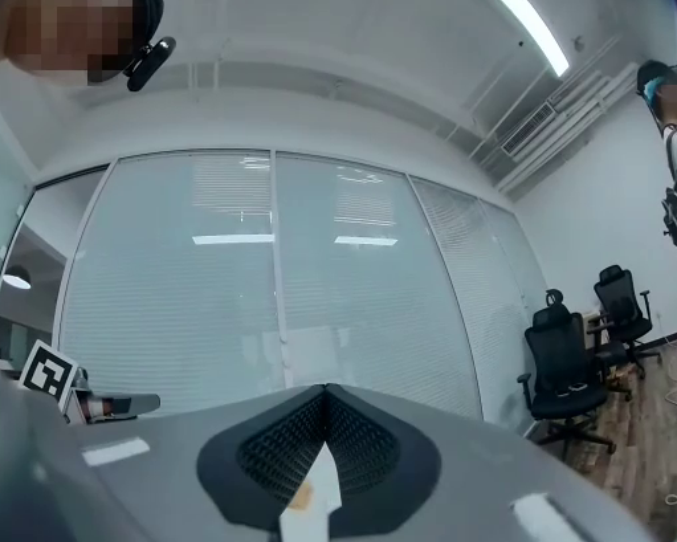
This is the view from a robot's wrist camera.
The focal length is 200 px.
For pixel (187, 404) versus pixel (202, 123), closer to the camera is pixel (187, 404).
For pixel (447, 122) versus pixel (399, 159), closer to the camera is pixel (399, 159).
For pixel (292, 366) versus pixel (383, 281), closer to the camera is pixel (292, 366).
